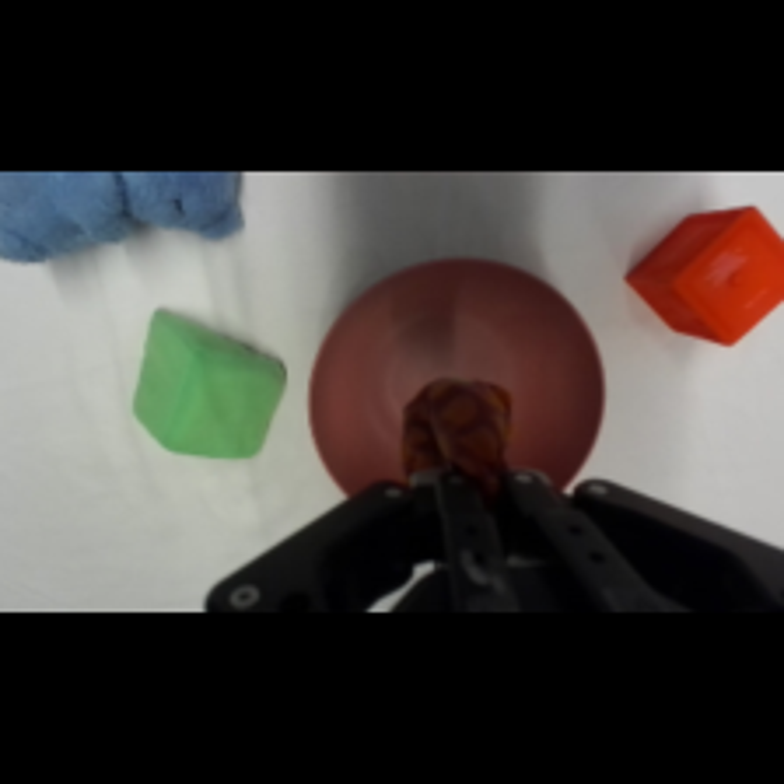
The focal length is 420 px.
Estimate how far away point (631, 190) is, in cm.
27.4
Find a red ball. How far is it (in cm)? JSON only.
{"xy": [460, 421], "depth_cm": 13.1}
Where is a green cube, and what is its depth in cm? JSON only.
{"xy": [208, 383], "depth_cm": 27.0}
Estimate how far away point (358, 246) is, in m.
0.287
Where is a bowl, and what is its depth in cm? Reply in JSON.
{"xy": [393, 351], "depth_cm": 29.6}
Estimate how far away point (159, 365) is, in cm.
28.4
